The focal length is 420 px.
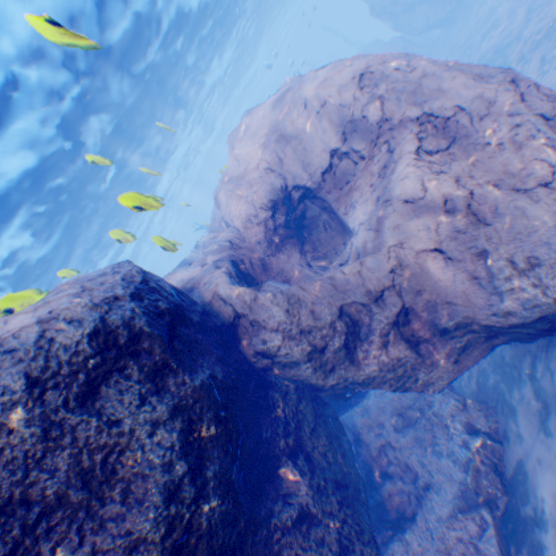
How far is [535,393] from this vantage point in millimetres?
6031

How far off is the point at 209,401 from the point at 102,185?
20.1m

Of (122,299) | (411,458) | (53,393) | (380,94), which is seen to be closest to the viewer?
(53,393)

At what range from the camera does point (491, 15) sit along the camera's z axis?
20387 millimetres

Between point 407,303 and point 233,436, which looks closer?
point 233,436

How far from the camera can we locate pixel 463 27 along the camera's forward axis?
24068 mm

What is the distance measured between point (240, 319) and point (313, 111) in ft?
13.4

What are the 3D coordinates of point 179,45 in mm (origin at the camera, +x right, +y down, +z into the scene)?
(-5012, -11794, 20467)

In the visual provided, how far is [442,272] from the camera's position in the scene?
5846mm

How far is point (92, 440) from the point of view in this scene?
11.8ft

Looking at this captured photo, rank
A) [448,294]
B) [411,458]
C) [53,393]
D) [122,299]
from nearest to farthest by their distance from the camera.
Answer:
[53,393]
[122,299]
[448,294]
[411,458]

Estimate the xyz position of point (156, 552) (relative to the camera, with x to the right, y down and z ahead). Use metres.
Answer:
(-0.96, 2.16, 3.52)

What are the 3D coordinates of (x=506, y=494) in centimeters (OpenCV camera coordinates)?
(337, 317, 662)

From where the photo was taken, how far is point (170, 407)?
4081 mm

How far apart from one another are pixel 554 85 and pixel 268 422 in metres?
12.3

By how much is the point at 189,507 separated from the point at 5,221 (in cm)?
1440

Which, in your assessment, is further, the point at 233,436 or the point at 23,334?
the point at 233,436

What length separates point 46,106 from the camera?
12.8 meters

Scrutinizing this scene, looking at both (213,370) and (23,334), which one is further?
(213,370)

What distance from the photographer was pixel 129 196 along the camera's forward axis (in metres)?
4.40

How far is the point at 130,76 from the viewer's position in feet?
56.3

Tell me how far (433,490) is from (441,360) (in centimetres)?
220

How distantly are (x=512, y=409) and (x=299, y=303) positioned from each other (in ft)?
12.0
